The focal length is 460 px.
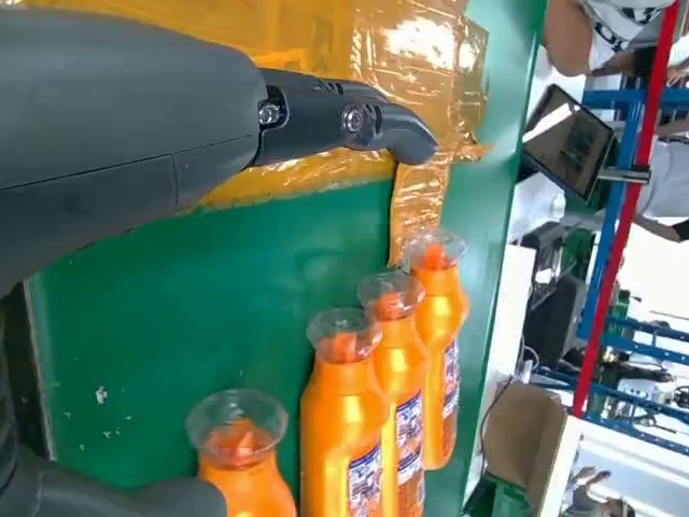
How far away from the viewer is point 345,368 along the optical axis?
36.9 centimetres

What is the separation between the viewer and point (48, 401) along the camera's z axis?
215 millimetres

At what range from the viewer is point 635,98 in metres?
1.822

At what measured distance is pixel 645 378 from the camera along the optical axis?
3295mm

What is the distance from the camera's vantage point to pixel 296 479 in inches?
16.47

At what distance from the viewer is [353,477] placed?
383mm

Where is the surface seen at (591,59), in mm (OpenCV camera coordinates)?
(462, -373, 889)

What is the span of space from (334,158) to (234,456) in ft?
0.772

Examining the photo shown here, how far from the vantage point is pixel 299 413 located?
405 mm

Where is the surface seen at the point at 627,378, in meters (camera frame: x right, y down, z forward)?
(1.973, 0.842, 3.318)

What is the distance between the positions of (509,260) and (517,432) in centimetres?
38.8

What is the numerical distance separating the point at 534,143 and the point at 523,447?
0.618 m

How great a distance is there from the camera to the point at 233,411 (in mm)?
290

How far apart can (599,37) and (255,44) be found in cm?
81.4
